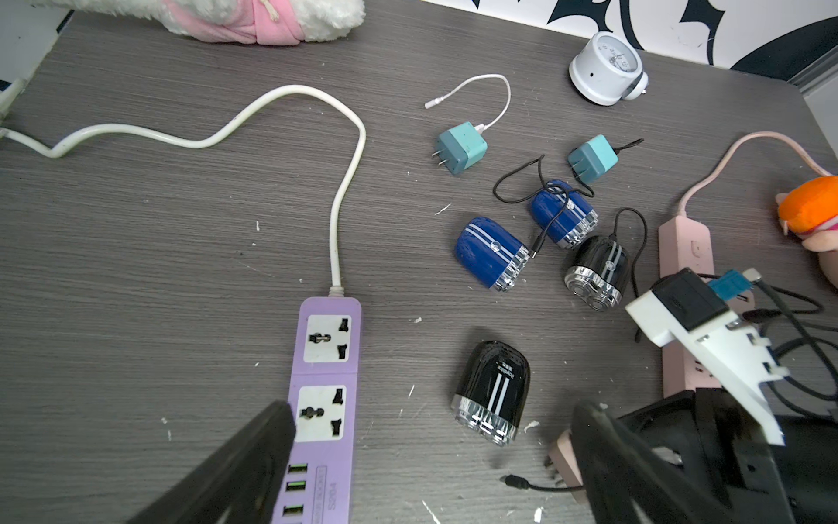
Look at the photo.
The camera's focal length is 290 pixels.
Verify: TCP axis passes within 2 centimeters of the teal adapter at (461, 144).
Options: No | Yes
No
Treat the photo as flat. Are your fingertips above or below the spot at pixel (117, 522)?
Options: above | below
above
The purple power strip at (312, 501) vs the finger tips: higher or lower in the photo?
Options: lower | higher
lower
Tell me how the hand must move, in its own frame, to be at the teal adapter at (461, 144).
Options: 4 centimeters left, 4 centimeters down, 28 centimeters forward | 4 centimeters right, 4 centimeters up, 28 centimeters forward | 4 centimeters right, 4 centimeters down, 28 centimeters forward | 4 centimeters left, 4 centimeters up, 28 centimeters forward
4 centimeters right, 4 centimeters up, 28 centimeters forward
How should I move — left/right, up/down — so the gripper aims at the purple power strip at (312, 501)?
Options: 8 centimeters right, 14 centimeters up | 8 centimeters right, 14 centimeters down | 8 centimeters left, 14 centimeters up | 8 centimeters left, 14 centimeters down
8 centimeters left, 14 centimeters down
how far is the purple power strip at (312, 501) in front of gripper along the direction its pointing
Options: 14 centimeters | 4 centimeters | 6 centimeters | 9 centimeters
4 centimeters
